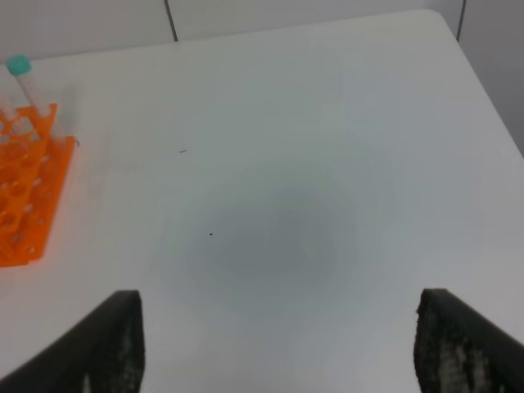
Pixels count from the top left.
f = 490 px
[request] What is the Euclidean distance from the gripper fingertips to the rack @ 20,205? (in centimeters)
[reply] 39.2
